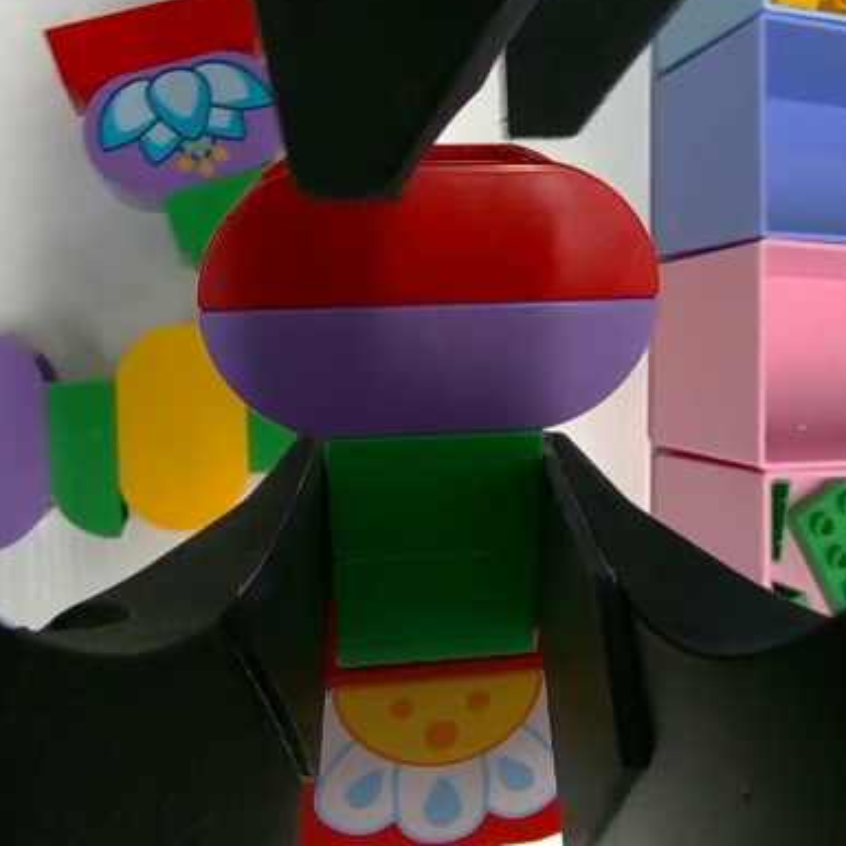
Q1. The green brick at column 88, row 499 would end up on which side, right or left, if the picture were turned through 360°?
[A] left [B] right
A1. [A]

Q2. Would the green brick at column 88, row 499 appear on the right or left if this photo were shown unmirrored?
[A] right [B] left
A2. [B]

